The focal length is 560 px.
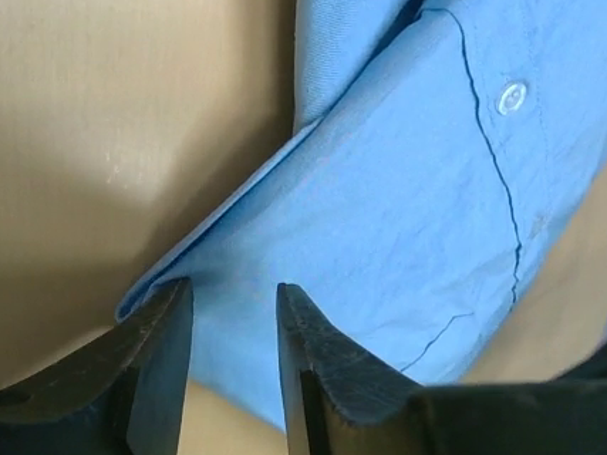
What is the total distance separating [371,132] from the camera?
6.16 inches

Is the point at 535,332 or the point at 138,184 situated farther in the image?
the point at 535,332

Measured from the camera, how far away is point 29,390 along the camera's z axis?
0.074m

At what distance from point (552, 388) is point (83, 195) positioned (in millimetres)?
117

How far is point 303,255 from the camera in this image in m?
0.158

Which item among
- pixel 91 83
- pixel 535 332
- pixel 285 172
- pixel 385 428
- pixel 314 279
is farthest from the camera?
pixel 535 332

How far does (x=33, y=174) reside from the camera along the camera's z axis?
11.8 cm

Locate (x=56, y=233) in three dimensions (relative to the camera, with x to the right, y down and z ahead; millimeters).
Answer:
(-59, 2, 127)

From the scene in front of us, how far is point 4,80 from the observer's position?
0.107 m

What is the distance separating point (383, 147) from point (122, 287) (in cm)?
8.3

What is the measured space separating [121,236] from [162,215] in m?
0.013

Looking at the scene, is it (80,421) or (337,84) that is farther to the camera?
(337,84)

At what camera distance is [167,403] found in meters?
0.106

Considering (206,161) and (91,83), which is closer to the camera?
(91,83)

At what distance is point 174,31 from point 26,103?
4.0 centimetres

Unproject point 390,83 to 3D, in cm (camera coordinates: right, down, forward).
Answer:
(2.4, -4.0, 15.5)

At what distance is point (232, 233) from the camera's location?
0.453ft

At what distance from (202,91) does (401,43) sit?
2.27 inches

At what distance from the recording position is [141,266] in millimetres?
150

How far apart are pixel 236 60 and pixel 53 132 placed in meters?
0.054

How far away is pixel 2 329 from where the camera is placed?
125 mm

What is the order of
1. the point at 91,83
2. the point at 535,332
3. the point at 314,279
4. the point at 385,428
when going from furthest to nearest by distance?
the point at 535,332 → the point at 314,279 → the point at 91,83 → the point at 385,428

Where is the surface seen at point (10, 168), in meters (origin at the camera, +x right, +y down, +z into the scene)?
(-0.063, -0.013, 0.114)
